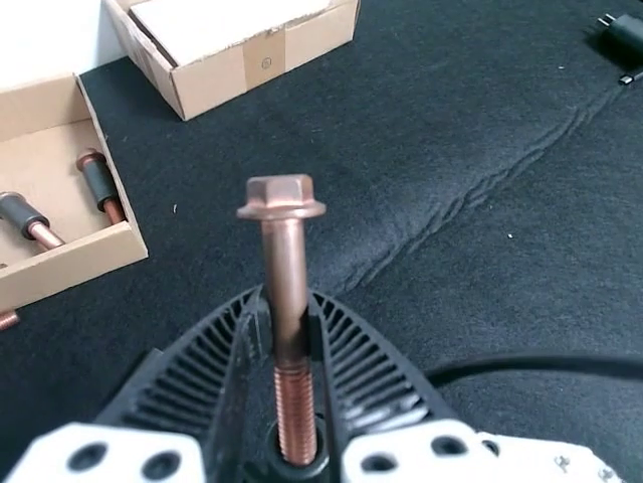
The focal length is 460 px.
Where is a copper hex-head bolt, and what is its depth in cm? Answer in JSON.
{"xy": [32, 223], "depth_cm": 27.9}
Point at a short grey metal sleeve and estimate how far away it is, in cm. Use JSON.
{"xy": [16, 210], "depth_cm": 28.4}
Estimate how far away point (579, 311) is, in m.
0.30
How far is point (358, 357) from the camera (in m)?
0.10
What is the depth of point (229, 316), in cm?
11.3
